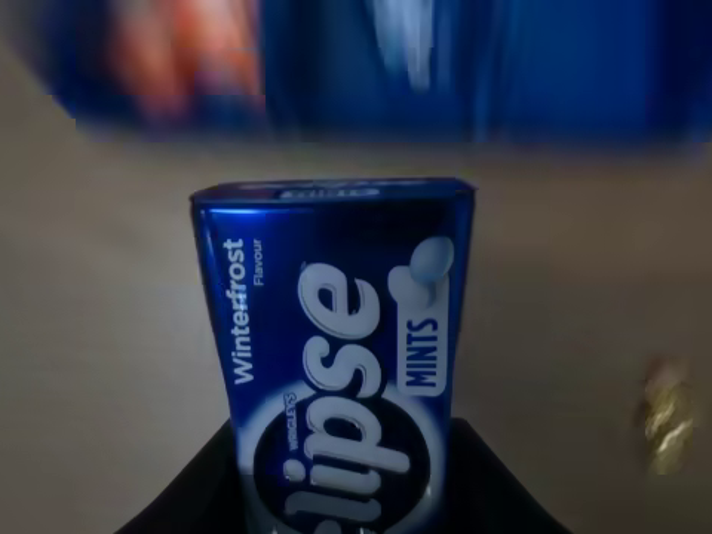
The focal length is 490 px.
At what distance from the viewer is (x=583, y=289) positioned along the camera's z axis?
0.252 metres

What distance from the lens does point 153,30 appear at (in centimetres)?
23.4

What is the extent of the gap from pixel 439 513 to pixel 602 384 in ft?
0.740

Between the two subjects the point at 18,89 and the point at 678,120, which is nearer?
the point at 678,120

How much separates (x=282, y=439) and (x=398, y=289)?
2.7 cm

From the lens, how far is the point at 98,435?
260 millimetres

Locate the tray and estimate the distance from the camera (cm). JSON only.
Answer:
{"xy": [554, 74], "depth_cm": 24.4}

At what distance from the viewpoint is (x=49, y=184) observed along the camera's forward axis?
0.867 ft

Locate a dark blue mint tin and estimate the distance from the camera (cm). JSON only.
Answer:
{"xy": [338, 373], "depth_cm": 6.5}

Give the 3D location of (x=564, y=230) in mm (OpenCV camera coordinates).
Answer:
(109, -19, 253)

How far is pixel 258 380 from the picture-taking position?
2.59 inches

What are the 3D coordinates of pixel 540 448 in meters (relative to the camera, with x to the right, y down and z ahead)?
(0.096, 0.095, 0.250)

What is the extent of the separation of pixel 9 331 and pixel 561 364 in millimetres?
296

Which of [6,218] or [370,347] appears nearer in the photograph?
[370,347]

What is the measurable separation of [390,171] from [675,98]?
0.471 feet

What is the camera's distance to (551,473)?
25.0 cm

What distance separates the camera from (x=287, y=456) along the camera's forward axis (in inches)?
2.67

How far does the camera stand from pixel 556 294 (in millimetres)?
252

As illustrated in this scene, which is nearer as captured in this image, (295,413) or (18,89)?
(295,413)
